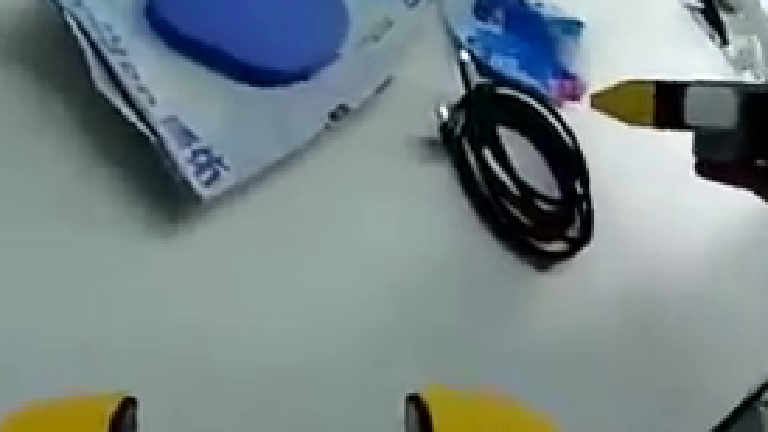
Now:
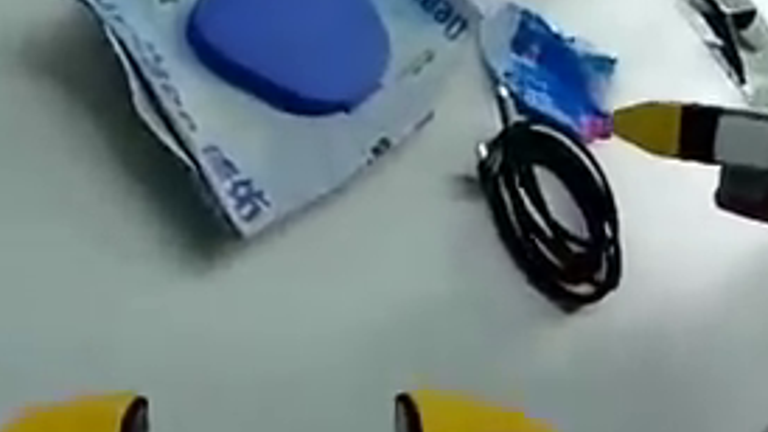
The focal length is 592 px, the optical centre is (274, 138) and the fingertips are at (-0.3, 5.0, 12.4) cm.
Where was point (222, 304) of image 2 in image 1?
[192, 270]
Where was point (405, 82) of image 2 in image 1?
[364, 50]
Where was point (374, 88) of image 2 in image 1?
[332, 57]
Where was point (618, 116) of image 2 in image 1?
[600, 93]
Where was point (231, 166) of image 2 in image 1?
[190, 135]
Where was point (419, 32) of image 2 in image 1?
[378, 1]
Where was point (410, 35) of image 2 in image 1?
[369, 4]
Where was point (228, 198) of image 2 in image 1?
[188, 165]
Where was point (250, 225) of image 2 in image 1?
[210, 190]
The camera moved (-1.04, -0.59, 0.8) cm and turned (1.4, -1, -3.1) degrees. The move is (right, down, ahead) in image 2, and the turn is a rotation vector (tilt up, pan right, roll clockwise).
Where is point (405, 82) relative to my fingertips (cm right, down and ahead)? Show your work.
Match in image 1: (364, 50)
Lens distortion: small
Corrected for the turn = (364, 50) rotated by (-1.4, 1, 3.1) degrees = (379, 70)
Disparity in x = 379 - 405 = -26 px
Pixels from centre = 379 - 274 = 105 px
Depth = (focal length * move right - pixels from centre * move ahead) / disparity = (592 * (-1.04) - 105 * 0.8) / (-26) = (-615.68 - 84) / (-26) = -699.68 / (-26) = 26.9 cm
Right of the camera ~ 6.1 cm
Down from the camera ~ -2.6 cm
From the fingertips = (right, down, depth) - fingertips = (6.1, -2.6, 26.9) - (-0.3, 5.0, 12.4) = (6.4, -7.6, 14.5) cm
Is that point where the fingertips would close? no
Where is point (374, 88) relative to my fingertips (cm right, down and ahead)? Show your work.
Match in image 1: (332, 57)
Lens distortion: small
Corrected for the turn = (332, 57) rotated by (-1.4, 1, 3.1) degrees = (346, 75)
Disparity in x = 346 - 374 = -28 px
Pixels from centre = 346 - 274 = 72 px
Depth = (focal length * move right - pixels from centre * move ahead) / disparity = (592 * (-1.04) - 72 * 0.8) / (-28) = (-615.68 - 57.6) / (-28) = -673.28 / (-28) = 24.0 cm
Right of the camera = (x - centre x) * depth / focal length = (374 - 274) * 24.0 / 592 = 4.1 cm
Down from the camera = (y - centre y) * depth / focal length = (88 - 138) * 24.0 / 592 = -2.0 cm
From the fingertips = (right, down, depth) - fingertips = (4.1, -2.0, 24.0) - (-0.3, 5.0, 12.4) = (4.4, -7.0, 11.6) cm
Is that point where the fingertips would close? no
